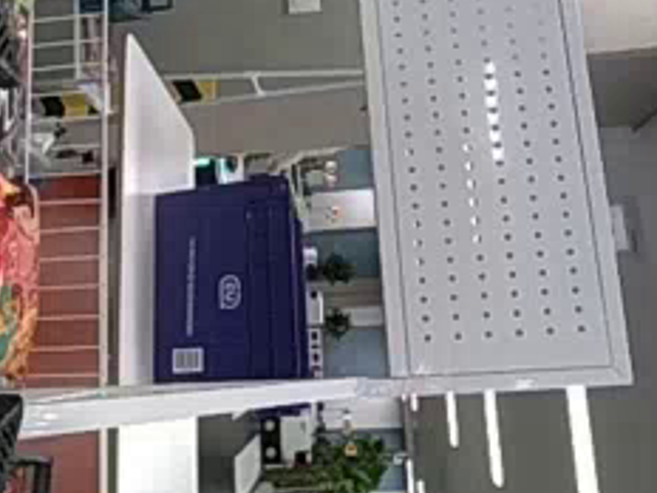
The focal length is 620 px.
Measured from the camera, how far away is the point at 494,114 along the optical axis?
1.803 feet

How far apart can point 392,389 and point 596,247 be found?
0.203 metres

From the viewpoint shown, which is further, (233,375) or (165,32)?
(165,32)

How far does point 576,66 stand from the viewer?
1.829ft

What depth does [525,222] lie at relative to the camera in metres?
0.531

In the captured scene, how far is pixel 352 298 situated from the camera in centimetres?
1282.8

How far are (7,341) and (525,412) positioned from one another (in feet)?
14.398

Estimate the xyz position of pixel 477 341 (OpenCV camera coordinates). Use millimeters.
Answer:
(119, 77, 513)

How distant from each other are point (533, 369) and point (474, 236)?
0.380ft

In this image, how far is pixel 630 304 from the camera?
3.229 metres

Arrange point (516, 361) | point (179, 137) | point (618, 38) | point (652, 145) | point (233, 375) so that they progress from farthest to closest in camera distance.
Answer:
point (652, 145) > point (618, 38) > point (179, 137) > point (233, 375) > point (516, 361)

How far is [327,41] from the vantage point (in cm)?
237.2

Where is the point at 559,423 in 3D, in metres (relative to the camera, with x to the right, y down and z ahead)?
(1.441, 1.117, 4.051)

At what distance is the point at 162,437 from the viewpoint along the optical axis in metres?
1.453

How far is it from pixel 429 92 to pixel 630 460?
130.42 inches

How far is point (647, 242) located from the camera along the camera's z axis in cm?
303.7

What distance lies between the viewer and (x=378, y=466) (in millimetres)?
7471

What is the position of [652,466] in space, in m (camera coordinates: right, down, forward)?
(1.512, 1.032, 3.059)

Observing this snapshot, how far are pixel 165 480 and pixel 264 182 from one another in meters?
0.748

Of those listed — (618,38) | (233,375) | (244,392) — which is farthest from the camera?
(618,38)

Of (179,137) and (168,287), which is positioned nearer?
(168,287)

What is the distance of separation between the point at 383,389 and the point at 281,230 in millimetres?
898

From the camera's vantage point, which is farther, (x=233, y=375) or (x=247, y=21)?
(x=247, y=21)
